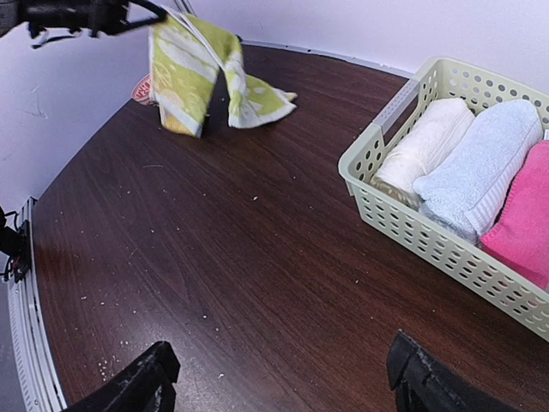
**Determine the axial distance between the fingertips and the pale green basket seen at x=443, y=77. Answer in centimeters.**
25 cm.

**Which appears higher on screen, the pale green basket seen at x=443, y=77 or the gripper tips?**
The pale green basket seen at x=443, y=77.

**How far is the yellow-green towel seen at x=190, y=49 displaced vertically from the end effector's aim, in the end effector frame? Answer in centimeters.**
15 cm up.

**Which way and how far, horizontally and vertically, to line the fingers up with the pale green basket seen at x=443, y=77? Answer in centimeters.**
19 cm to the right / 11 cm up.

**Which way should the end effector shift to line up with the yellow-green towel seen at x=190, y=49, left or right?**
Left.

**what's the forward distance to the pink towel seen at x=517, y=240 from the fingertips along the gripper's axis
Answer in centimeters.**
7 cm.

